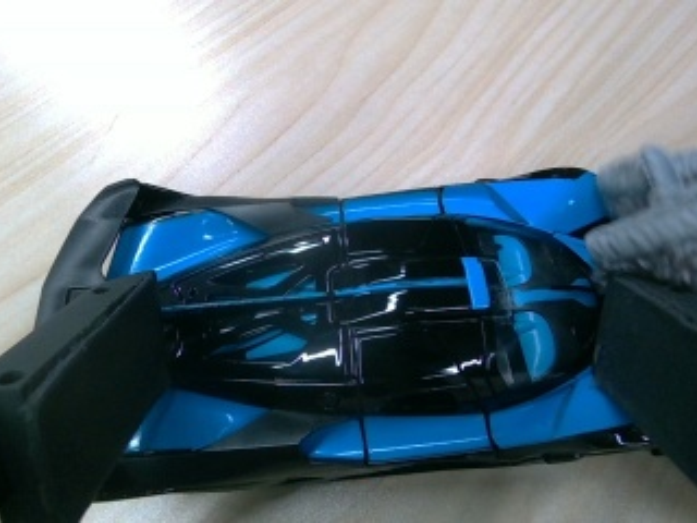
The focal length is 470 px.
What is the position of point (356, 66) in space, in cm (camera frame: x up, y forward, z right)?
(7.2, 17.3, 0.3)

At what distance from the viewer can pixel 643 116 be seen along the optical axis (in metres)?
0.16

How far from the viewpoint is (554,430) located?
9.1cm

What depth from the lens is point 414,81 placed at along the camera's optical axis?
0.17 meters

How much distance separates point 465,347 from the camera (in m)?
0.09

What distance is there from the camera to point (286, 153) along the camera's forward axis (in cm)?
15.4

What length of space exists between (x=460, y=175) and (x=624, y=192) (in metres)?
0.06

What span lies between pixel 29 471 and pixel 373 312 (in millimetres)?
60

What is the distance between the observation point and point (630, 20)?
184 millimetres

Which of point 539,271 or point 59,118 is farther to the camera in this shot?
point 59,118

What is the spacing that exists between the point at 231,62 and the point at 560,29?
0.412 ft

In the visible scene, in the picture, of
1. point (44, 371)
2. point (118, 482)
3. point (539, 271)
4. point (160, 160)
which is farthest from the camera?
point (160, 160)

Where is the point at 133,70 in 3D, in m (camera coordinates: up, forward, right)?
(0.071, 0.173, -0.080)

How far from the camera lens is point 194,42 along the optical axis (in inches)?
7.10

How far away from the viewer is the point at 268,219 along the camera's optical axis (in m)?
0.10

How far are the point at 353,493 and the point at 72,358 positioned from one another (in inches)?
2.86
